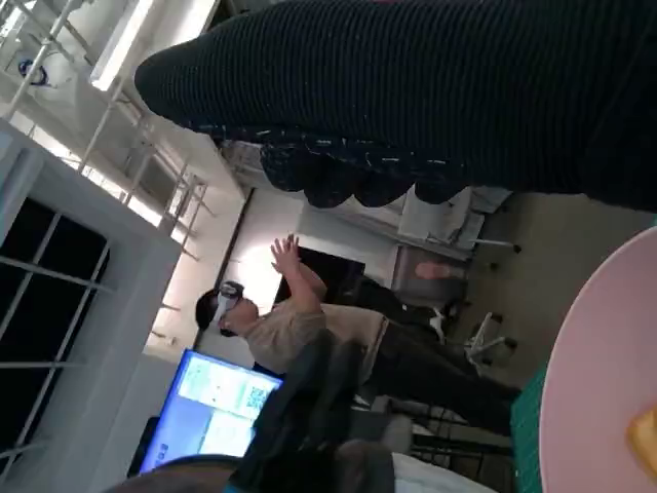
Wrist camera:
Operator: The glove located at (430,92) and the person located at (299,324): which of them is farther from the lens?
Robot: person
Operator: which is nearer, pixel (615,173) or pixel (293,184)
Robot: pixel (615,173)
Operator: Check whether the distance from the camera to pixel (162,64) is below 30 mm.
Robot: no
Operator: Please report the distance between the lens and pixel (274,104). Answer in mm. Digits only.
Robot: 76
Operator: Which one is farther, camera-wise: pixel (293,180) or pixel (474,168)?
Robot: pixel (293,180)
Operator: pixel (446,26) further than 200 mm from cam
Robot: no
